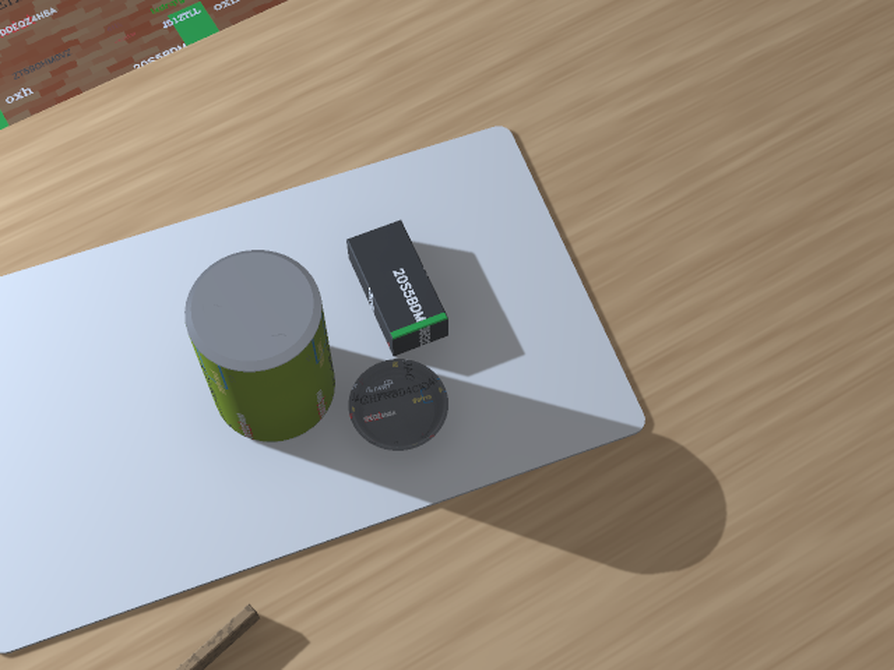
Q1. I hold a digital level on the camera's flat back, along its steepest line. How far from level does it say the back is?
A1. 26°.

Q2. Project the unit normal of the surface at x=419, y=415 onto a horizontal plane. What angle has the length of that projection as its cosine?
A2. 90°.

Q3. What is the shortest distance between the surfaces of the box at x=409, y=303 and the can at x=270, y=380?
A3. 38 millimetres.

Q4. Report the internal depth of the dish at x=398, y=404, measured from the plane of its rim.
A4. 10 millimetres.

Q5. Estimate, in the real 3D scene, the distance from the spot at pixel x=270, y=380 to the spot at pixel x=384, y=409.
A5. 107 millimetres.

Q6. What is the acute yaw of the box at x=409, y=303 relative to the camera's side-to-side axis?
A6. 67°.

